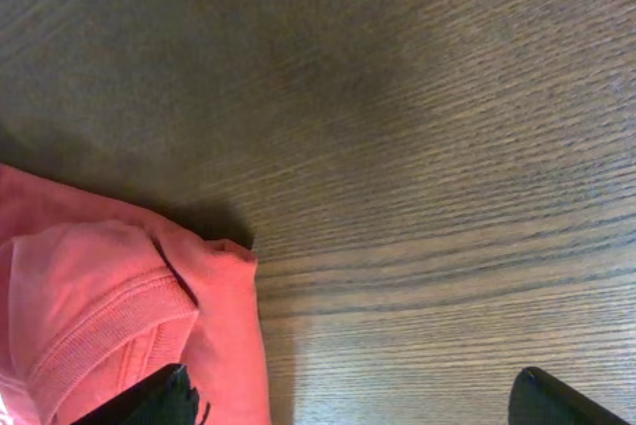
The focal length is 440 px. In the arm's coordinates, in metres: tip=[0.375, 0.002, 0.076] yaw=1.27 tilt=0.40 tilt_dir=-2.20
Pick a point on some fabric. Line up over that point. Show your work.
Fabric: pixel (79, 295)
Going straight down, the gripper lands at: (434, 257)
Gap right in the image ≈ -0.134 m
Gap up in the image ≈ -0.018 m
Image right, in the arm's axes = (cos(yaw), sin(yaw)) = (cos(1.27), sin(1.27)) = (0.296, 0.955)
Image up, in the arm's axes = (-sin(yaw), cos(yaw)) = (-0.955, 0.296)
Move = gap right × image right + gap up × image up = -0.134 × (0.296, 0.955) + (-0.018) × (-0.955, 0.296) = (-0.022, -0.133) m
Target = tip + move = (0.375, 0.002) + (-0.022, -0.133) = (0.353, -0.131) m
Length of the move = √((-0.022)² + (-0.133)²) = 0.135 m
Lined up to begin with (within 0.02 m)? 0.135 ≥ 0.02, so no
